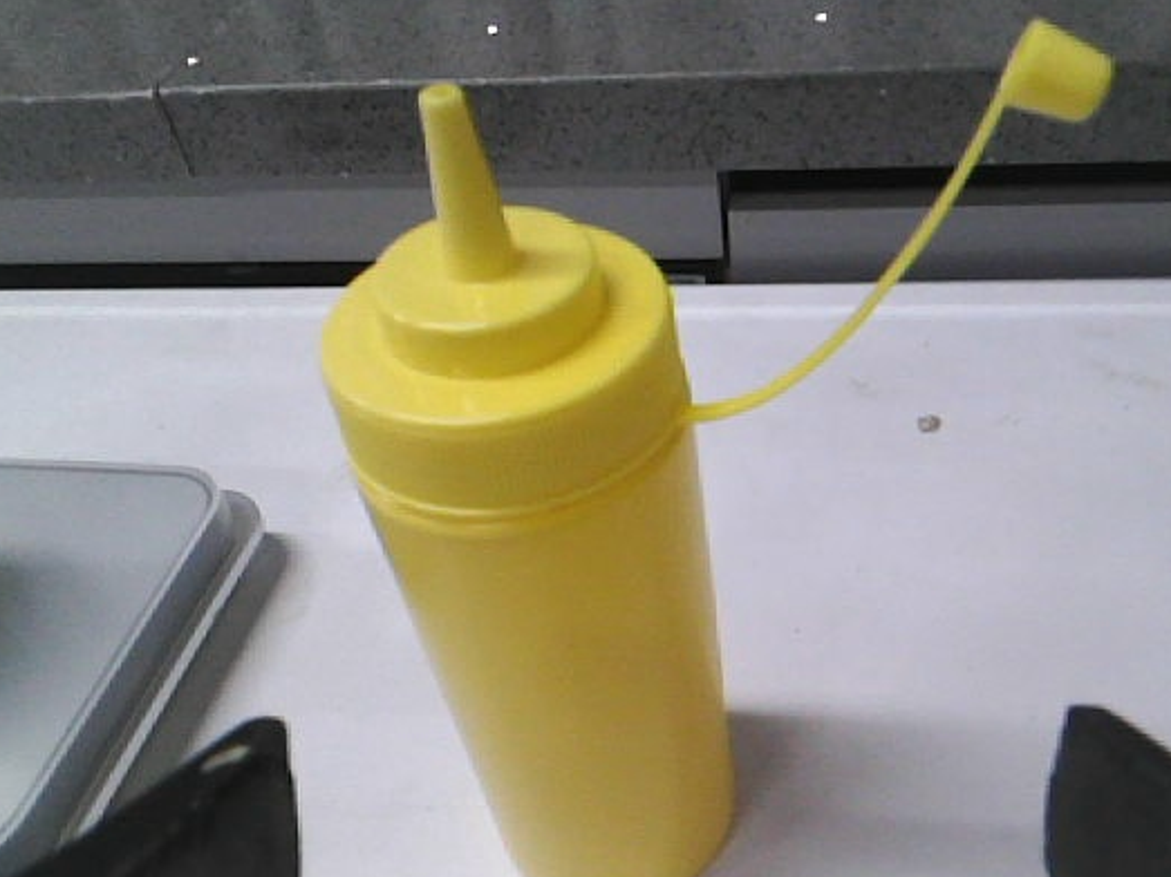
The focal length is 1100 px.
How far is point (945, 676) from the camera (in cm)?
32.3
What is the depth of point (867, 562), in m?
0.36
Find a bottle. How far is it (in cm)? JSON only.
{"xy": [504, 368], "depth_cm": 17.4}
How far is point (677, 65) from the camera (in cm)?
41.9
